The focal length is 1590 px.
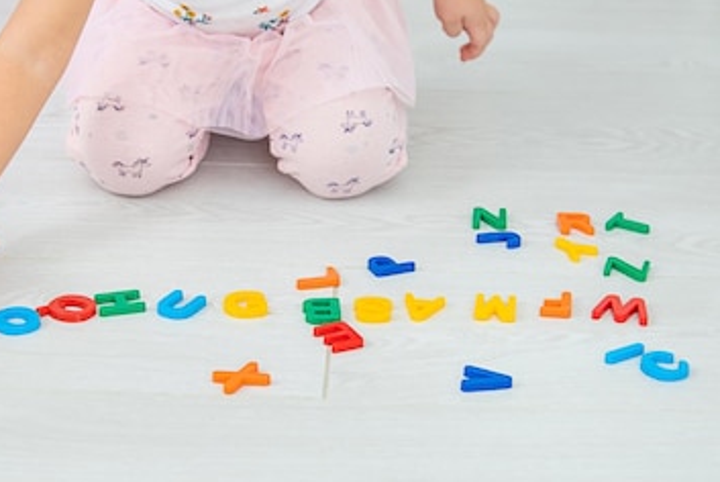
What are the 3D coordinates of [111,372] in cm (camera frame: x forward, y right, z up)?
(103, -16, -8)

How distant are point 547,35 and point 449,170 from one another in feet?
1.17

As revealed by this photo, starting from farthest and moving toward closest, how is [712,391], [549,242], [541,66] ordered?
[541,66]
[549,242]
[712,391]

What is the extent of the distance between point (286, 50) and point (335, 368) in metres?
0.36

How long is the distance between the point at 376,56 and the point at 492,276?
0.25 metres

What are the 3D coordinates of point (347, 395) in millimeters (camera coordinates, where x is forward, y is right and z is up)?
(1008, -8, -97)

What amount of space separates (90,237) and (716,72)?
2.15 ft

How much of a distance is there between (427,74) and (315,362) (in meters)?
0.54

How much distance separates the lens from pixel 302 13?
4.32ft

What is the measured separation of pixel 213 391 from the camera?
101cm

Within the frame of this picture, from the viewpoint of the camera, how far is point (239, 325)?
1.08 m

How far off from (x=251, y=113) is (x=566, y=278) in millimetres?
324

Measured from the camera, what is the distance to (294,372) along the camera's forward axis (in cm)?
103

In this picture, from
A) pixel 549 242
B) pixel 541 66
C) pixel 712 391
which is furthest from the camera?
pixel 541 66

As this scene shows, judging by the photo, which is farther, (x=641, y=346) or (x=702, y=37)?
(x=702, y=37)

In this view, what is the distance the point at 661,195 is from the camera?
1279 millimetres

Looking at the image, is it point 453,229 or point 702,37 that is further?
point 702,37

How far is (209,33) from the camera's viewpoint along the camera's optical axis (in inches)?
51.7

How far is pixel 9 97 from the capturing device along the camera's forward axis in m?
1.08

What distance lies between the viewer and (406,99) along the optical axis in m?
1.31

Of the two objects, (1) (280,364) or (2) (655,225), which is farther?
(2) (655,225)

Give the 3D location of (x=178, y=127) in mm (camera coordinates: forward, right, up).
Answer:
(1269, -145, 91)

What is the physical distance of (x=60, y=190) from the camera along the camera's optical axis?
4.20ft
